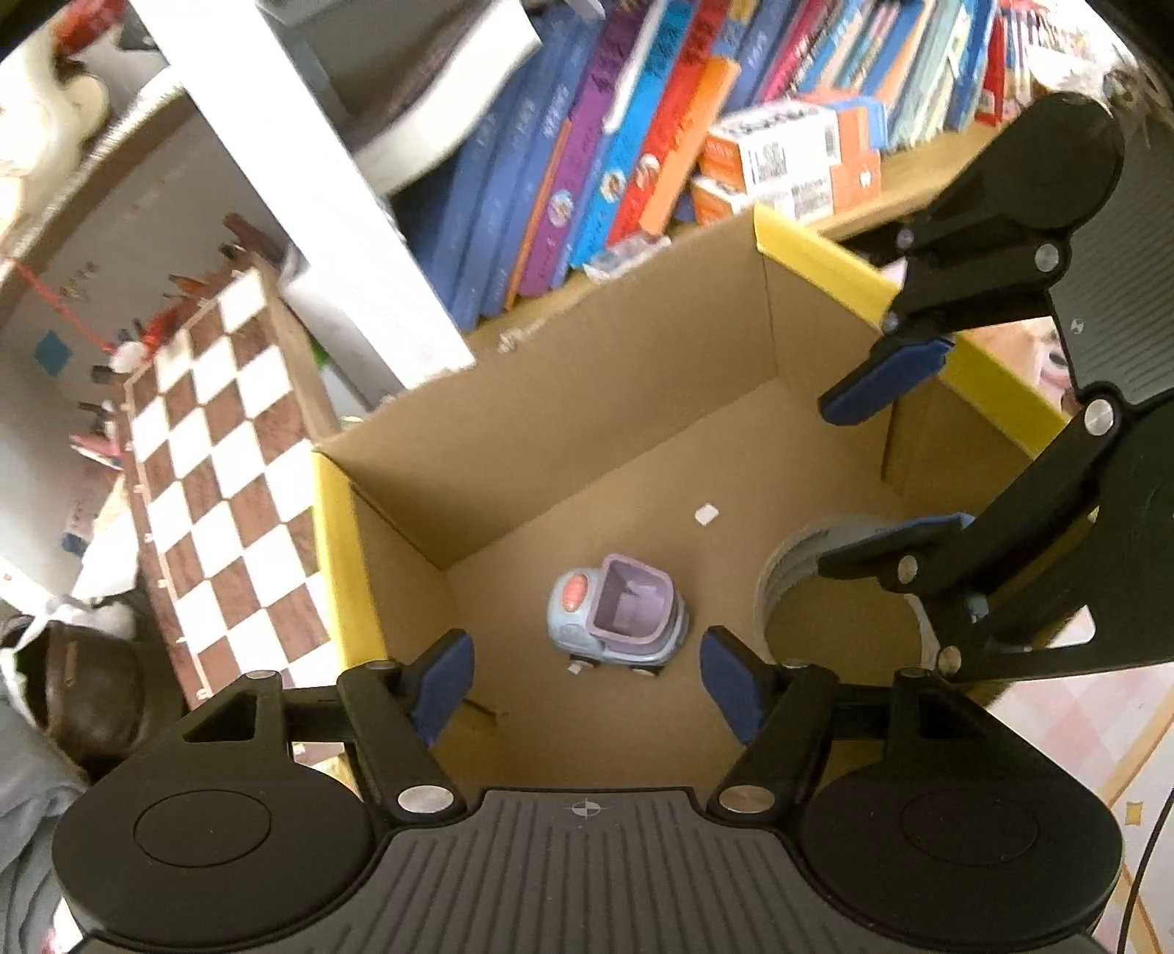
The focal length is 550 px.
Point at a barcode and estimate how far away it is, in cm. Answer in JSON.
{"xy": [768, 164], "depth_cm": 28.2}
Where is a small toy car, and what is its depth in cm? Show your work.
Position in the image: (625, 614)
Opposite edges: (617, 663), (619, 554)
Span in the image = sqrt((619 - 617)^2 + (663 - 554)^2) = 109 px
Real span: about 4.7 cm
Distance = focal length * real span / span in the image = 550 * 4.7 / 109 = 23.7 cm
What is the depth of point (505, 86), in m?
0.25
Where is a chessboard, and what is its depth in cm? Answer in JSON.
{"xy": [221, 422], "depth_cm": 24.5}
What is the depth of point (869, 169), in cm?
30.9
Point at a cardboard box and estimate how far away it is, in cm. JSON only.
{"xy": [670, 392], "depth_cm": 28.3}
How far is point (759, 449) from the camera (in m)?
0.29
